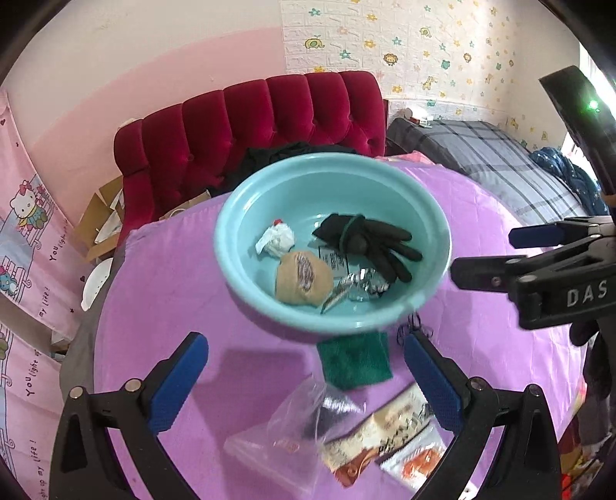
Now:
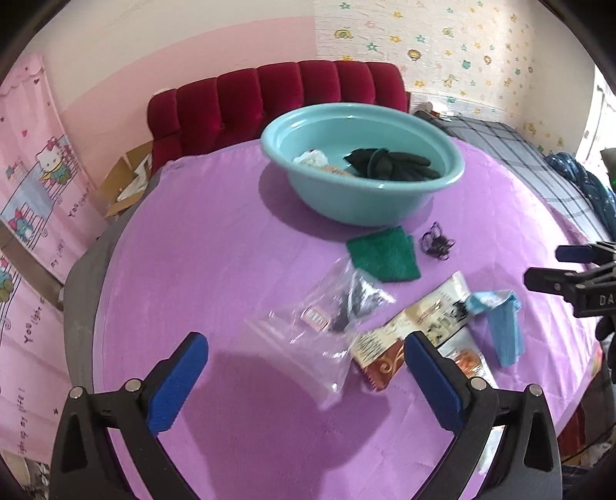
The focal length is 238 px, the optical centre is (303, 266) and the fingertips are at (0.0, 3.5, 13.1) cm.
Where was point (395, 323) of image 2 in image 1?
[362, 432]
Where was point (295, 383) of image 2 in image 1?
[273, 482]
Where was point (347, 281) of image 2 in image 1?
[315, 402]
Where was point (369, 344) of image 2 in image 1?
[337, 454]
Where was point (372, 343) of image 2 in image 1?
[340, 453]
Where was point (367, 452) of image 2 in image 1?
out of view
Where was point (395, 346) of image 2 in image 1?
[360, 456]
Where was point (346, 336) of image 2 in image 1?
[316, 448]
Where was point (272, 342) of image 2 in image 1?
[249, 456]
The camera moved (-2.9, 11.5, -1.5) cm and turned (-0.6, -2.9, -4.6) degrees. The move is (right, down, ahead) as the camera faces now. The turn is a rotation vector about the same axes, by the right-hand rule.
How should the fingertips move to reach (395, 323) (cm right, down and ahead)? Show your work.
In image 1: (362, 432)
Lens distortion: too large to triangulate
Estimated depth ≈ 20.1 cm
Right of the camera ≈ 8.4 cm
Down from the camera ≈ 5.2 cm
From the fingertips = (right, down, depth) - fingertips = (8.4, 5.2, 20.1) - (0.0, 3.5, 13.1) = (8.4, 1.7, 7.0) cm
Between the fingers? no
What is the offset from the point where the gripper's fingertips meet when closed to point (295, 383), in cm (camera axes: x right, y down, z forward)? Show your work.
In image 1: (273, 482)
Lens distortion: too large to triangulate
Estimated depth ≈ 18.7 cm
Right of the camera ≈ -0.7 cm
Down from the camera ≈ 10.1 cm
From the fingertips = (right, down, depth) - fingertips = (-0.7, 10.1, 18.7) - (0.0, 3.5, 13.1) = (-0.7, 6.6, 5.6) cm
Between the fingers? no
